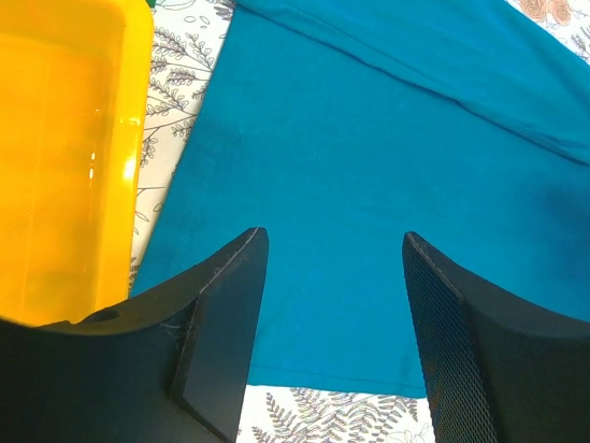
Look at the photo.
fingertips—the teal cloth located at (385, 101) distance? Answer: 185 millimetres
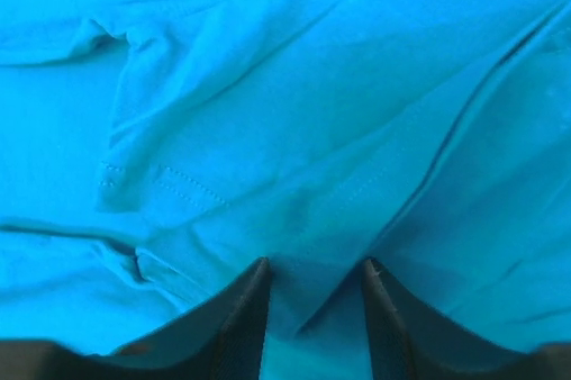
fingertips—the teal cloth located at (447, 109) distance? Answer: 66 millimetres
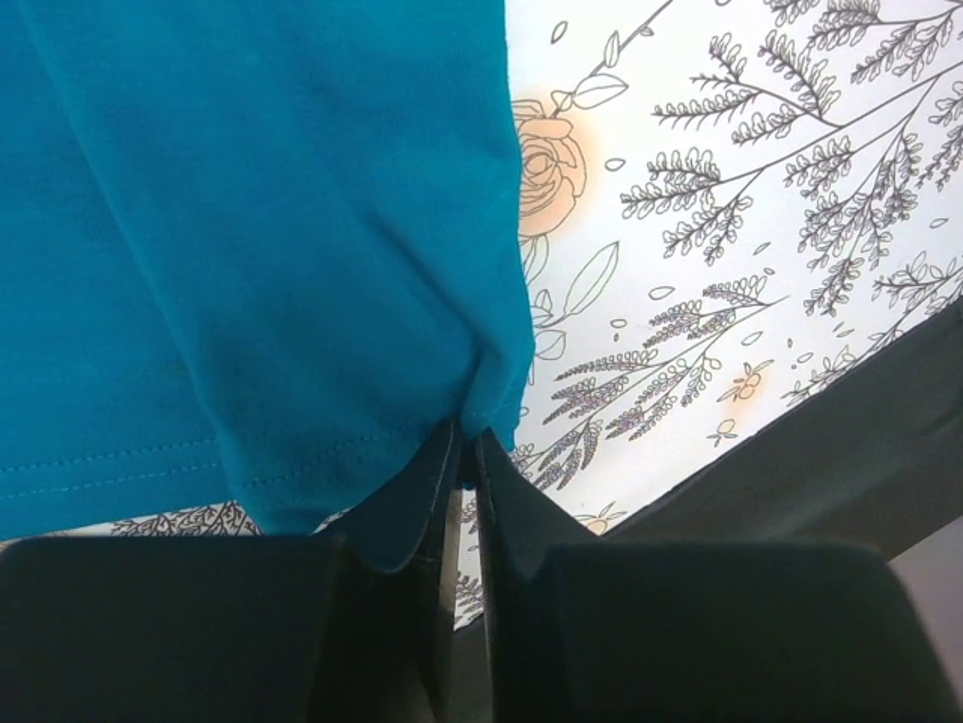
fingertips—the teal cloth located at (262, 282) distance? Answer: 62 millimetres
